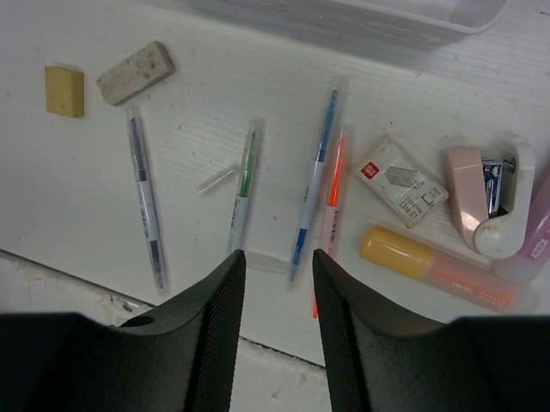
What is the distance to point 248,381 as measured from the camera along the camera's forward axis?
0.29 meters

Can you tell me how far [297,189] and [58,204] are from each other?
0.677 feet

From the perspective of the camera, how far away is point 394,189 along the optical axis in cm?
20.5

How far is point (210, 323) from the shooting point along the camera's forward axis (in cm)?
8.0

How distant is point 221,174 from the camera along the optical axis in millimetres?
243

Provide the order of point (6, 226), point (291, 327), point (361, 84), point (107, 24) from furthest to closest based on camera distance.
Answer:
point (6, 226), point (291, 327), point (107, 24), point (361, 84)

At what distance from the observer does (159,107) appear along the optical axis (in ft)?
0.78

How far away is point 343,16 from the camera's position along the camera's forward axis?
0.518ft

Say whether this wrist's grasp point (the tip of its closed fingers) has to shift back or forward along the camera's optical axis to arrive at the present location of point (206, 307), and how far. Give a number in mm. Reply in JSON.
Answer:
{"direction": "back", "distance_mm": 66}

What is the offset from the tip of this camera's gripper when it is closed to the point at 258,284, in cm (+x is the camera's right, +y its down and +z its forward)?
(-1.7, 4.0, 11.6)

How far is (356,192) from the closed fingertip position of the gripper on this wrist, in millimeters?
97

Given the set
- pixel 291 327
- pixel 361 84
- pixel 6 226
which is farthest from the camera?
pixel 6 226

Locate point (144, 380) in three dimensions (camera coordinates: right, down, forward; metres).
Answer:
(-0.021, 0.026, 0.051)

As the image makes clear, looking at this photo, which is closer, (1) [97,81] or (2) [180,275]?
(1) [97,81]

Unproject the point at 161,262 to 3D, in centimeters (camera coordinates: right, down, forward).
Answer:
(-9.9, 4.2, 27.8)

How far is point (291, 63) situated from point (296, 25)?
2.2 centimetres

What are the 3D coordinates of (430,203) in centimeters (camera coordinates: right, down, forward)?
(8.9, -0.4, 20.3)

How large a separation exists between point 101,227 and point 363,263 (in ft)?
0.70

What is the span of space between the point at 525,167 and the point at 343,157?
0.327 feet

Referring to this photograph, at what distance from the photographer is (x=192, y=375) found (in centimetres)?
6.4

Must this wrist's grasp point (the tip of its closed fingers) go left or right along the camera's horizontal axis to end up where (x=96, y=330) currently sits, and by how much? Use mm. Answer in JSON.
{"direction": "left", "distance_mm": 20}

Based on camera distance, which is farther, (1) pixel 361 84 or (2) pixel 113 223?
(2) pixel 113 223

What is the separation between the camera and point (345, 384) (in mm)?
78

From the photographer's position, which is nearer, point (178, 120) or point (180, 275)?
point (178, 120)

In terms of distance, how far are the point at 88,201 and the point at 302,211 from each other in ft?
0.58

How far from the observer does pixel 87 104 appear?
0.813ft

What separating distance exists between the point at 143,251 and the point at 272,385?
157mm
